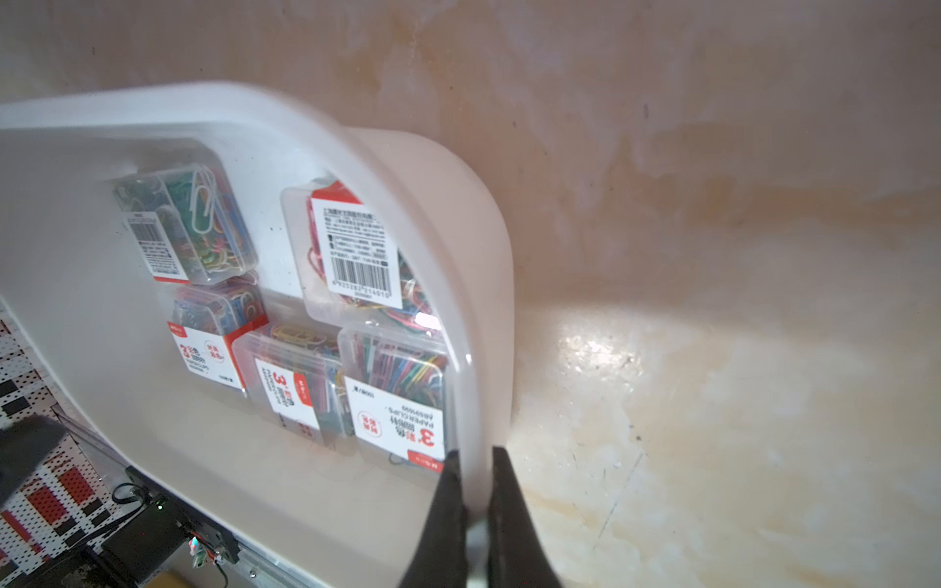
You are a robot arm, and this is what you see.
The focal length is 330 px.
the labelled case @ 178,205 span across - 57 mm
